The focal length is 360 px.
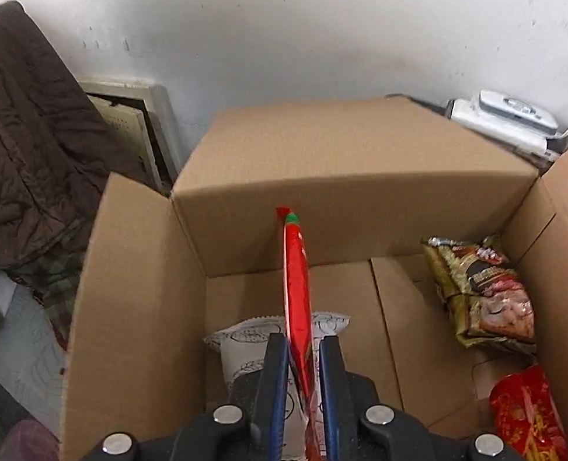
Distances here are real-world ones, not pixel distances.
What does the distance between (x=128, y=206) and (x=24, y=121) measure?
0.492 meters

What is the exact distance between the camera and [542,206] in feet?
0.631

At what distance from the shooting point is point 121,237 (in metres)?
0.145

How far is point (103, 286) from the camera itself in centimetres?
12.7

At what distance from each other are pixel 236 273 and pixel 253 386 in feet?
0.523

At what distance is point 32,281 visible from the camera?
505 mm

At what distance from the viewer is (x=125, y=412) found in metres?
0.109

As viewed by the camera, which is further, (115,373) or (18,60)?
(18,60)

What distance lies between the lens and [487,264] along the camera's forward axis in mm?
201

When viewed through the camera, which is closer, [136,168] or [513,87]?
[513,87]

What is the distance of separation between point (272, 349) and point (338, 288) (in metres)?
0.141

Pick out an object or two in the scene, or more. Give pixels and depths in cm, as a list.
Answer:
- white packet [242, 347]: 18.2 cm
- open cardboard box [348, 183]: 19.2 cm
- brown-green peanut packet [482, 289]: 19.2 cm
- flat red snack packet [297, 289]: 14.1 cm

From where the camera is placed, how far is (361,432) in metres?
0.073

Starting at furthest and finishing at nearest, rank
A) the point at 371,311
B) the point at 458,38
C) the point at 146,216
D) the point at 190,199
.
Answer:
the point at 458,38
the point at 371,311
the point at 190,199
the point at 146,216

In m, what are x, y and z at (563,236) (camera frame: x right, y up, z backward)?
(0.174, -0.001, -0.175)

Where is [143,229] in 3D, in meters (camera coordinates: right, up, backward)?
(-0.065, 0.001, -0.158)

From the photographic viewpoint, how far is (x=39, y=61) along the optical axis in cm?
45.3

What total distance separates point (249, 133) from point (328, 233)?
11.0 cm
